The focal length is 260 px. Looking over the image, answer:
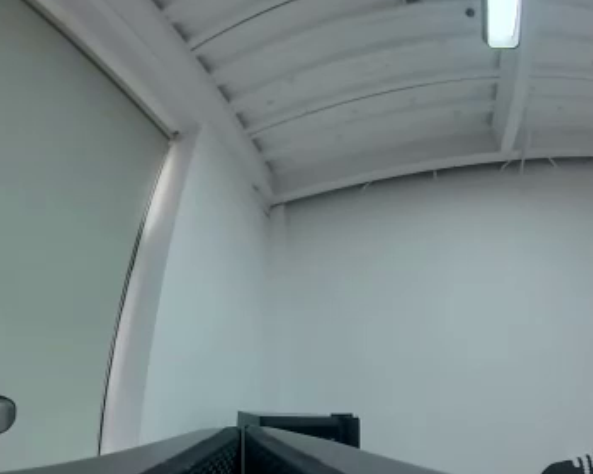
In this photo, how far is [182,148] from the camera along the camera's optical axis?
60.95 inches

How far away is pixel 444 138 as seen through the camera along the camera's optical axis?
222.2 cm

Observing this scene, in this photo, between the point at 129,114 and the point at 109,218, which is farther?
the point at 129,114

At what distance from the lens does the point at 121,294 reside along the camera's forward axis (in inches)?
39.31

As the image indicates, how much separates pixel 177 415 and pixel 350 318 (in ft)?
4.476

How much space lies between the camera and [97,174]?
101.9 centimetres

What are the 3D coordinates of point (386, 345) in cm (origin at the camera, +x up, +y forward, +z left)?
(-72.3, 167.8, -65.2)

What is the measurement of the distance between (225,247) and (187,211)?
1.256 feet

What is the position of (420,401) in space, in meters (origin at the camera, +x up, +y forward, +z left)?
(-1.010, 1.422, -0.864)

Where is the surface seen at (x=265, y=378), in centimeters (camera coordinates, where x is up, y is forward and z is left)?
(-104.5, 171.0, 19.9)

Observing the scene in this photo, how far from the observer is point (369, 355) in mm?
1669

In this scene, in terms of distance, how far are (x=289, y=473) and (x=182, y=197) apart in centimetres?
138.4

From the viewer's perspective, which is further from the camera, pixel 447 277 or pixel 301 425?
pixel 447 277

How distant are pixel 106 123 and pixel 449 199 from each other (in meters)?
2.490

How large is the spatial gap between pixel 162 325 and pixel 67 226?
59.4cm

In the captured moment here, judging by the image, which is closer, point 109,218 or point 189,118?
point 109,218

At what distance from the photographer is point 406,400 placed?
57.03 inches

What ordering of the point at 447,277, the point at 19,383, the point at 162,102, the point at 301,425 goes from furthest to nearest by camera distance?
the point at 447,277
the point at 162,102
the point at 301,425
the point at 19,383

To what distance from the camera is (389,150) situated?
2.339 m

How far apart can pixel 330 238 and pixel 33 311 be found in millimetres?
2078

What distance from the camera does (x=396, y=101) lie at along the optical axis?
1960 millimetres

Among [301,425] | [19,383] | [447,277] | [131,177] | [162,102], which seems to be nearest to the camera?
[19,383]

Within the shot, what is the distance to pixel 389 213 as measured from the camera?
7.319 feet
